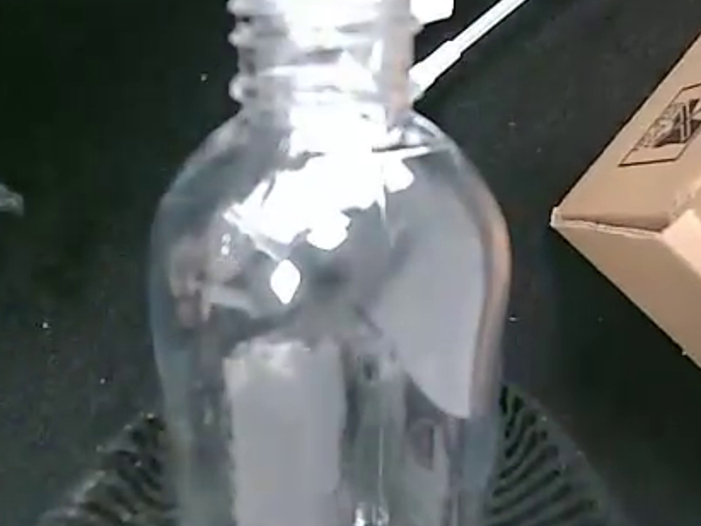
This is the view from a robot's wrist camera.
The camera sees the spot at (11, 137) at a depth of 168 millimetres.
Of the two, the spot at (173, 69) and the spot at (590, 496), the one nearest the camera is the spot at (590, 496).
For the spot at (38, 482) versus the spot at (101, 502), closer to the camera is the spot at (101, 502).
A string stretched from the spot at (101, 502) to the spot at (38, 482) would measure 87 millimetres.
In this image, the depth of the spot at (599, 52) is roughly 179 millimetres.
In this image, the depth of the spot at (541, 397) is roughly 188 millimetres.
